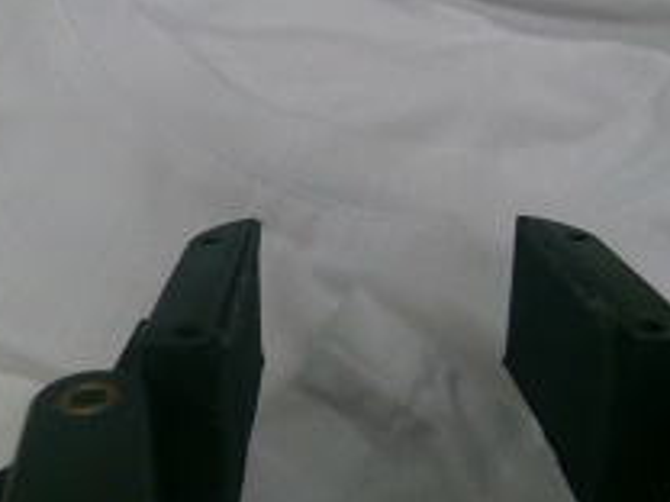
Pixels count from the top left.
Does the spot at pixel (574, 98) lie beyond 100 millimetres of the camera?

yes

how far is it the spot at pixel (46, 127) to the spot at pixel (268, 439)
No need to be exact.

79 millimetres

State how much farther from the camera the spot at pixel (46, 127) is than the spot at pixel (268, 439). No need to be exact.

39 millimetres

